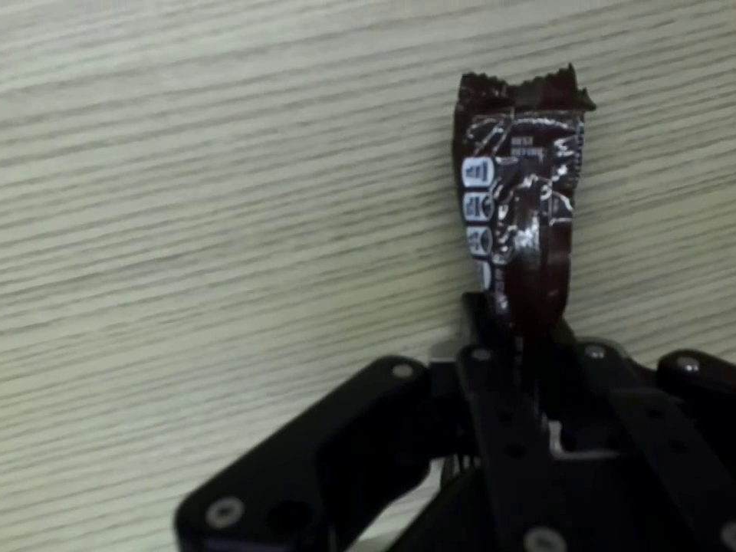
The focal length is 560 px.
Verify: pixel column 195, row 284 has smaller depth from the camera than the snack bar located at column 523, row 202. Nope
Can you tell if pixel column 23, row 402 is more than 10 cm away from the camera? Yep
